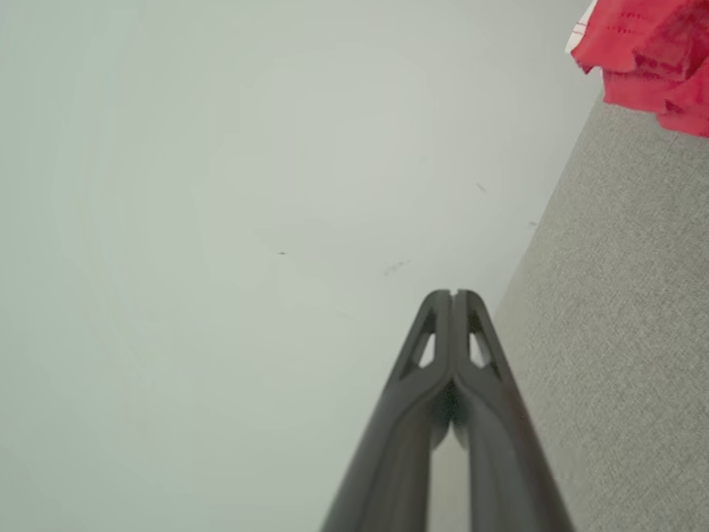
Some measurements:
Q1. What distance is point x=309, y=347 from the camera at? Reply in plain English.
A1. The camera is 43.7 cm from point x=309, y=347.

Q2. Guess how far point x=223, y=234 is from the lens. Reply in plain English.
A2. The depth is 40.4 cm.

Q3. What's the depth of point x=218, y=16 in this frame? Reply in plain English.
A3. Its depth is about 36.2 cm.

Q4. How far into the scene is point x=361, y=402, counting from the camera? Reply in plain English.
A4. Around 45.3 cm.

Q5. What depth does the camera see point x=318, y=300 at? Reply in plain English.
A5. 41.9 cm or so.

